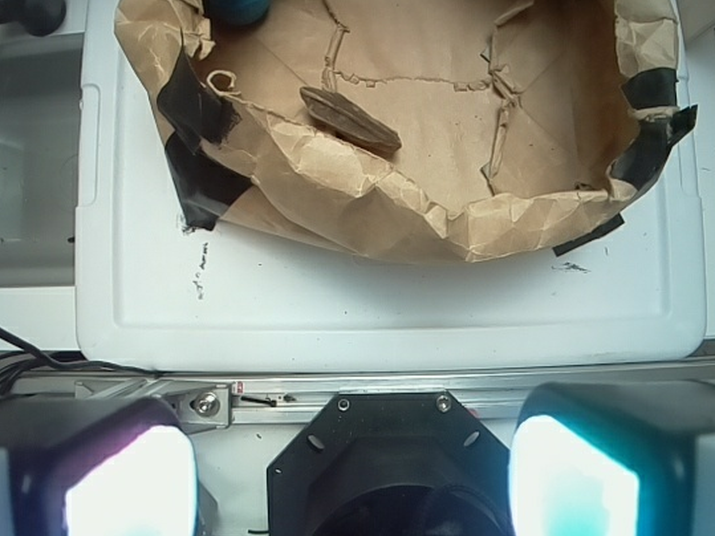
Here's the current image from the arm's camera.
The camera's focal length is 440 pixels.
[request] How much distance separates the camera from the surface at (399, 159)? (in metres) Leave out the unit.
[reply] 0.289
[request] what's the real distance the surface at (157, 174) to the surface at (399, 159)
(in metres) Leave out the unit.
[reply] 0.162
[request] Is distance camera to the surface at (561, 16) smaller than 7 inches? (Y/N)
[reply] N
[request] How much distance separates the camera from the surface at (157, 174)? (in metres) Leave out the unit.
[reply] 0.283
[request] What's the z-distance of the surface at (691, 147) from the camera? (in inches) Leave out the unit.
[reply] 11.4
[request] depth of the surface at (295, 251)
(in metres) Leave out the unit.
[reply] 0.283
